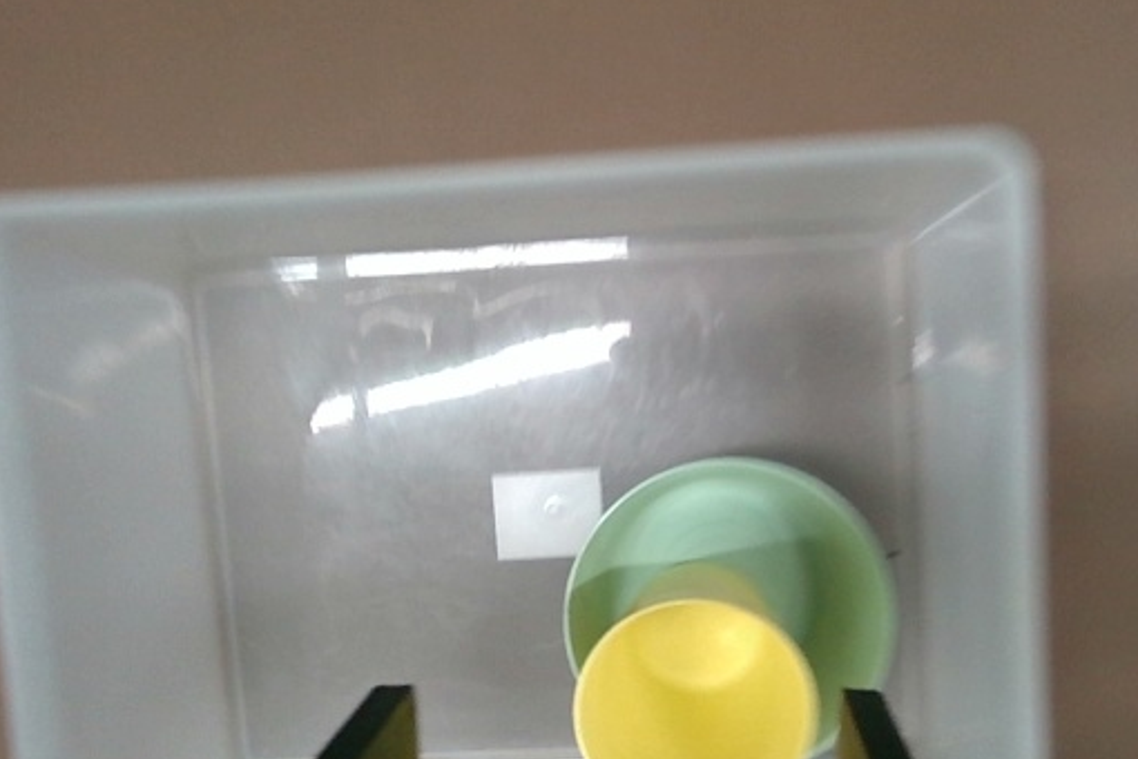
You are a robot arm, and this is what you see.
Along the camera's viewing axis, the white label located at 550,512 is 365mm out.
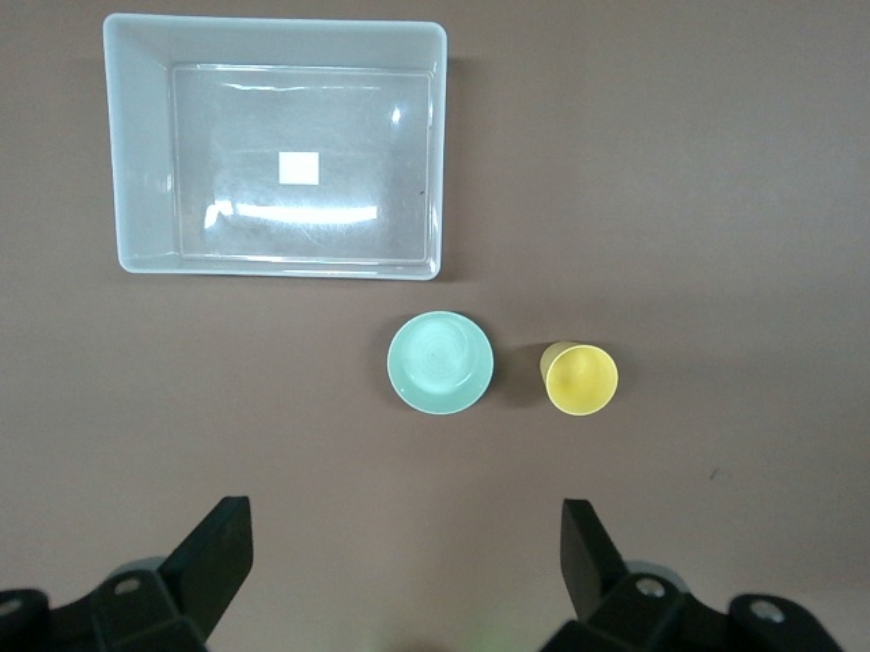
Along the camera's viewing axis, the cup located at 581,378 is 616mm out.
